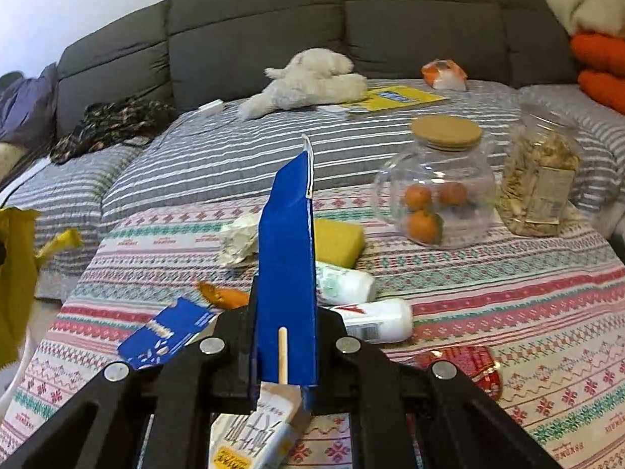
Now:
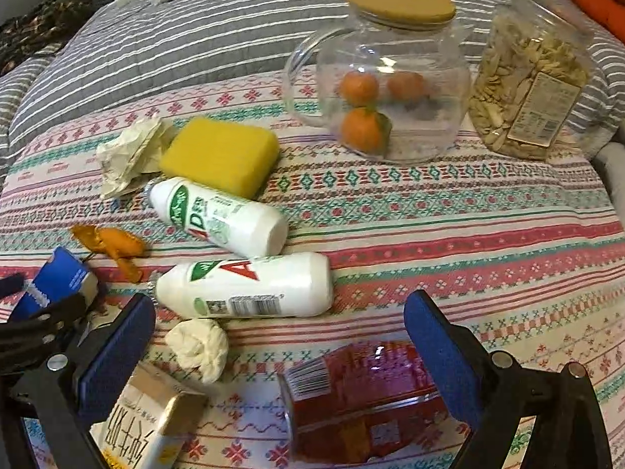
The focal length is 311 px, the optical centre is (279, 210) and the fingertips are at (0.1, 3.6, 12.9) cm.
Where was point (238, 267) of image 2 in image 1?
[349, 307]
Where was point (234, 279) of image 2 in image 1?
[346, 315]
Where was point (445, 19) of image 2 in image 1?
[476, 141]
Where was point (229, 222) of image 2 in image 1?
[339, 281]
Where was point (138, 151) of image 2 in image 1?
[255, 235]
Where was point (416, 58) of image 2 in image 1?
[457, 171]
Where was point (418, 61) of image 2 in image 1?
[459, 173]
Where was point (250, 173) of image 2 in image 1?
[348, 255]
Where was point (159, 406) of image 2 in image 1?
[288, 402]
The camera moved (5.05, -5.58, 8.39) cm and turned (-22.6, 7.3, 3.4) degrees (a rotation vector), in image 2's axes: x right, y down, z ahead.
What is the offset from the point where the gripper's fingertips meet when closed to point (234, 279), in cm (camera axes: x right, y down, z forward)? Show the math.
In image 1: (346, 315)
Lens distortion: small
Corrected for the turn = (346, 315) rotated by (22.6, -7.3, -3.4) degrees = (305, 185)
Disparity in y = 185 − 279 = -94 px
Pixels from centre = 185 − 210 = -25 px
Depth = (focal length × move down − pixels from centre × move ahead) / disparity = (311 × (-5.58) − (-25) × 8.39) / (-94) = (-1735.38 − (-209.75)) / (-94) = -1525.63 / (-94) = 16.2 cm
Right of the camera = (x − centre x) × depth / focal length = (234 − 279) × 16.2 / 311 = -2.3 cm
Down from the camera = (y − centre y) × depth / focal length = (279 − 210) × 16.2 / 311 = 3.6 cm
Offset = (right, down, depth) − fingertips = (-2.3, 3.6, 16.2) − (0.1, 3.6, 12.9) = (-2.4, 0.0, 3.3) cm
Between the fingers? no
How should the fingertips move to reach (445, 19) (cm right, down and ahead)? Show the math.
In image 1: (476, 141)
Lens distortion: too large to triangulate
Depth ≈ 16.0 cm
Right of the camera ≈ 11.3 cm
Down from the camera ≈ -13.0 cm
Offset = (right, down, depth) − fingertips = (11.3, -13.0, 16.0) − (0.1, 3.6, 12.9) = (11.2, -16.6, 3.1) cm
Between the fingers? no
